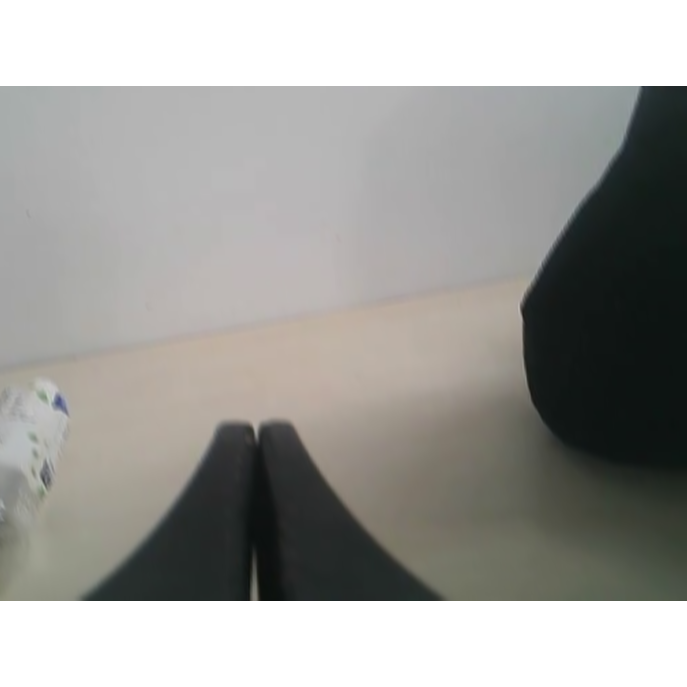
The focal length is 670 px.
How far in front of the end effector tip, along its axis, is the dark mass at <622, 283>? The gripper's remaining advance to be level with the dark mass at <622, 283> is 8.3 inches.
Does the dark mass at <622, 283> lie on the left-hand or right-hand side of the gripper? Aligning the TCP with the dark mass at <622, 283> requires a shift to the right.
